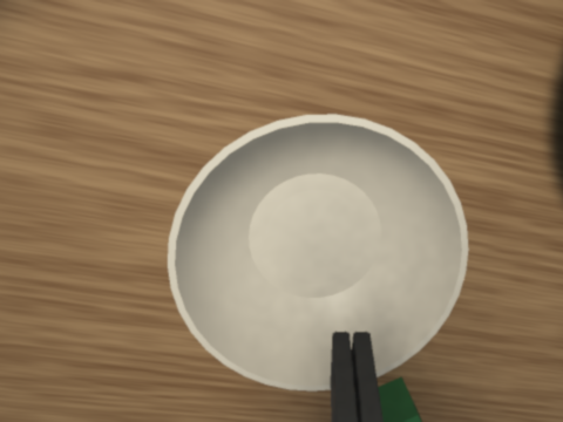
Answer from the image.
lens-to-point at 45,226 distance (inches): 8.0
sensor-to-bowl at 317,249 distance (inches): 8.0
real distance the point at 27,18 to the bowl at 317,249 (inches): 6.6
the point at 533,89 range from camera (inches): 7.1
